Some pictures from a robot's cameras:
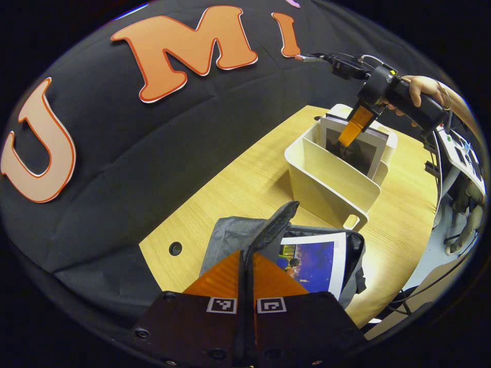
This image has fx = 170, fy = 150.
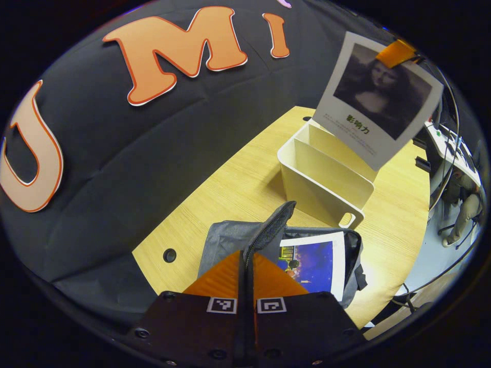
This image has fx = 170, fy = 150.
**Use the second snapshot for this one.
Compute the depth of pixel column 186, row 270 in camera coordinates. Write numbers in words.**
forty-one centimetres

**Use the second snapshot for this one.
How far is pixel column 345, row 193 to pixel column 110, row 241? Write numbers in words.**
seventy-six centimetres

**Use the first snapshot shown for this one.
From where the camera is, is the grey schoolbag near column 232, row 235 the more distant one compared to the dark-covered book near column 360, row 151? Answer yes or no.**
yes

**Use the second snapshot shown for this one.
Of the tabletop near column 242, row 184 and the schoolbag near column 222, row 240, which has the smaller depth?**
the schoolbag

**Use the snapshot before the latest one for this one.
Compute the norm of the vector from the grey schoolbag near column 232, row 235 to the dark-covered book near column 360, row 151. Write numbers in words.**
forty-one centimetres

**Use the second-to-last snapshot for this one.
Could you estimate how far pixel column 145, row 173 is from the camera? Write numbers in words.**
forty-one centimetres

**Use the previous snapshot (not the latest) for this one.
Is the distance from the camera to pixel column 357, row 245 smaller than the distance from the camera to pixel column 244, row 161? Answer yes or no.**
yes

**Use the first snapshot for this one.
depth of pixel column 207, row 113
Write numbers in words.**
forty-three centimetres

